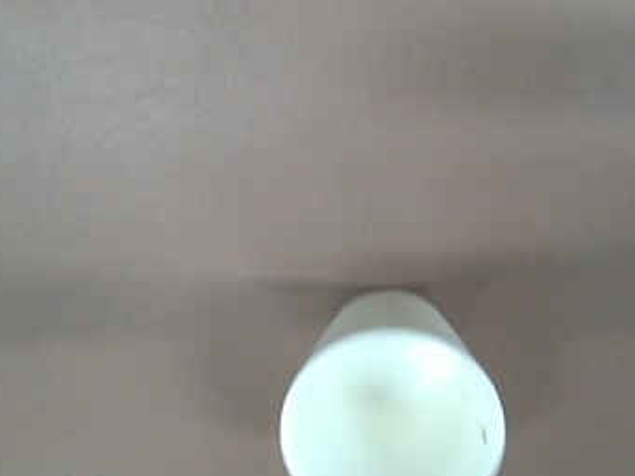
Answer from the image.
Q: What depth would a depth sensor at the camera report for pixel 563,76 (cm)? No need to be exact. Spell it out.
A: twenty-nine centimetres
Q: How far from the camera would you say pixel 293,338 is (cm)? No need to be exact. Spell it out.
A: thirty-three centimetres
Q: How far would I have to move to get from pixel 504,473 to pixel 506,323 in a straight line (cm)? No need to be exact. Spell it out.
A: eight centimetres
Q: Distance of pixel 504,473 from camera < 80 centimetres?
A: yes
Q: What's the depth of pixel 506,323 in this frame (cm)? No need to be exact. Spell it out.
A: thirty-two centimetres
